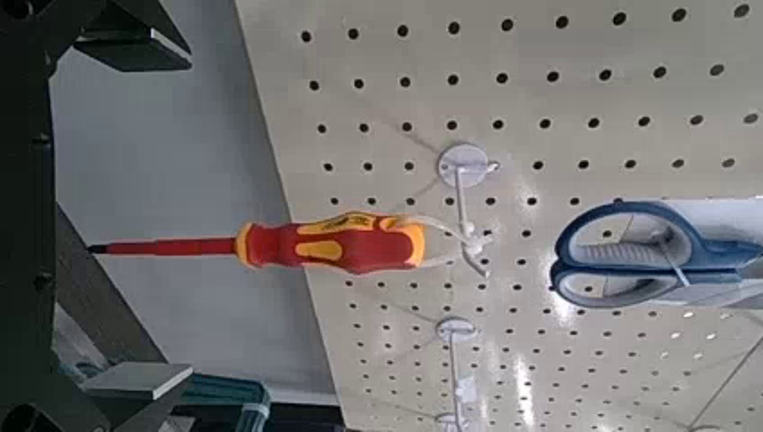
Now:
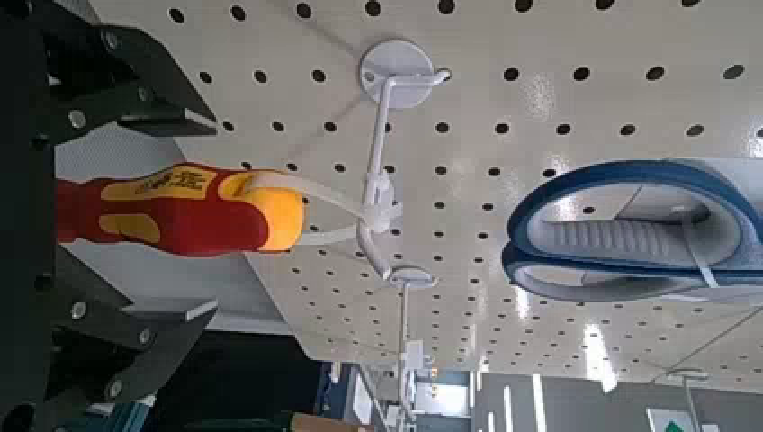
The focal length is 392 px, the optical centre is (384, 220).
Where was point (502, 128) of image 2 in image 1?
[532, 201]
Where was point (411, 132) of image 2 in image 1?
[468, 204]
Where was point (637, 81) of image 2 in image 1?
[620, 169]
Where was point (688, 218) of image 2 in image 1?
[661, 239]
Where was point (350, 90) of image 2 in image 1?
[429, 176]
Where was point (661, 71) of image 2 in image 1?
[634, 162]
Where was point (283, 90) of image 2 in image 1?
[382, 176]
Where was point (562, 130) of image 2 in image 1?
[573, 202]
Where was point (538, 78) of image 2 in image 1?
[556, 167]
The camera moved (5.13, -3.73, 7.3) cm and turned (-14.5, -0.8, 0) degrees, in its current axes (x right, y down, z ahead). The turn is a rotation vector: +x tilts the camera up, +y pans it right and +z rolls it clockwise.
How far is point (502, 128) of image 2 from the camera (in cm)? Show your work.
Match in image 1: (532, 201)
Lens distortion: small
Without the rotation = (532, 201) rotated by (14.5, 0.8, 0) degrees = (545, 98)
Parallax in x = 545 − 502 = 43 px
Pixels from centre = 545 − 384 = 161 px
Depth = (focal length × move right − pixels from centre × move ahead) / parallax = (392 × 5.13 − 161 × 7.3) / 43 = (2010.96 − 1175.3) / 43 = 835.66 / 43 = 19.4 cm
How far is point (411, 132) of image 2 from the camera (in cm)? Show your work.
Match in image 1: (468, 204)
Lens distortion: small
Without the rotation = (468, 204) rotated by (14.5, 0.8, 0) degrees = (478, 101)
Parallax in x = 478 − 411 = 67 px
Pixels from centre = 478 − 384 = 94 px
Depth = (focal length × move right − pixels from centre × move ahead) / parallax = (392 × 5.13 − 94 × 7.3) / 67 = (2010.96 − 686.2) / 67 = 1324.76 / 67 = 19.8 cm
